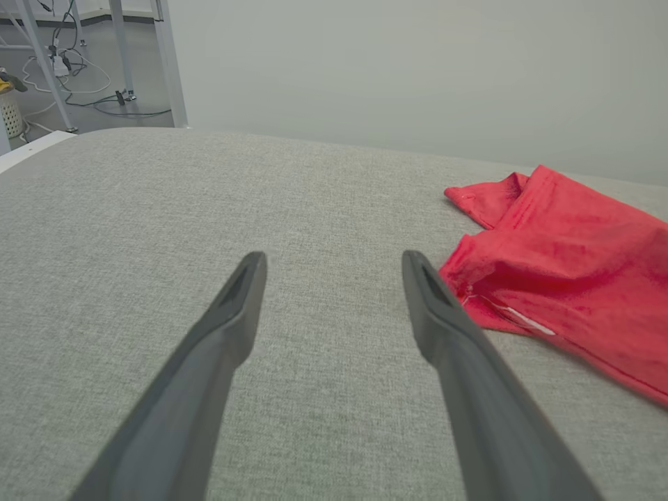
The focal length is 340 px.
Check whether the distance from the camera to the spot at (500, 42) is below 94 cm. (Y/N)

Y

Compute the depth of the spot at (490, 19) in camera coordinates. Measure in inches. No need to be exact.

Depth: 19 in.

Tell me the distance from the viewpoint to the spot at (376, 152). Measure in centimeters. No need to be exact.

I'd say 37 cm.

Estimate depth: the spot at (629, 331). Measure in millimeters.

Depth: 183 mm.

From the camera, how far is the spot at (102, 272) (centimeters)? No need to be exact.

I'd estimate 20 cm.

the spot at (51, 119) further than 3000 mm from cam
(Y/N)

N

